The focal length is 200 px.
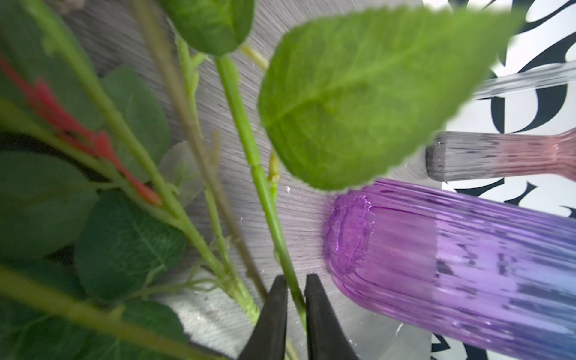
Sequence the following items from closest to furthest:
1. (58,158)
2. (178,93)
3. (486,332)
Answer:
(58,158) → (178,93) → (486,332)

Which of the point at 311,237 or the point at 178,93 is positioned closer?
the point at 178,93

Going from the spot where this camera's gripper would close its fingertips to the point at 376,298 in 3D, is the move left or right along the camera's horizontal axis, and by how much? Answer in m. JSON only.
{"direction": "right", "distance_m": 0.058}

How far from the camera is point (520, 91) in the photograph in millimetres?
563

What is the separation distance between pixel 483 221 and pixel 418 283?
5.2cm

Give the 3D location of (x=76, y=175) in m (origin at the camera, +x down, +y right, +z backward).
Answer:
(0.001, -0.074, -0.068)

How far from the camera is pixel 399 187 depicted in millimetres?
159

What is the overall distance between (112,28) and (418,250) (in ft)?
0.609

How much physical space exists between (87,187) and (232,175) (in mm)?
58

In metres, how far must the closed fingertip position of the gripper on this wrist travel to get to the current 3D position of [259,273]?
0.043

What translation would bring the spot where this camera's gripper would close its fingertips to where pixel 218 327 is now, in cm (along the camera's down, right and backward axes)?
(2.9, -4.1, -1.7)

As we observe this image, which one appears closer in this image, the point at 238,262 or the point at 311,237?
the point at 238,262

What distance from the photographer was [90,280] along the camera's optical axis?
0.065 meters

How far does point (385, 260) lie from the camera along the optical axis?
13.8 centimetres

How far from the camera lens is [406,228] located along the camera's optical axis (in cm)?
13.6

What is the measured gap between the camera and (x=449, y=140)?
41.6cm

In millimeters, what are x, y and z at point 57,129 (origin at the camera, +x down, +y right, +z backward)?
(-13, -77, -65)

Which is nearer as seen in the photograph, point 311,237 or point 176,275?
point 176,275

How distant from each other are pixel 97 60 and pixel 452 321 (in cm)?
21.1

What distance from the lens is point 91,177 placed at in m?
0.072

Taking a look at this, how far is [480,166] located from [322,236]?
15.56 inches

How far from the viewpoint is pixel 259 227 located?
12.9 cm

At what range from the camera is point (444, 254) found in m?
0.122

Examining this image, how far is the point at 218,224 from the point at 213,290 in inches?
1.32

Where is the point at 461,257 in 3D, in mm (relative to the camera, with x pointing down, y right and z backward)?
(47, 98, -118)

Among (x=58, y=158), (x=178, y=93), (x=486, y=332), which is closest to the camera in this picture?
(x=58, y=158)

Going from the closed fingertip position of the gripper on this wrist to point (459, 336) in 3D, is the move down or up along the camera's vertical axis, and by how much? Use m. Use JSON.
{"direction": "down", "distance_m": 0.042}
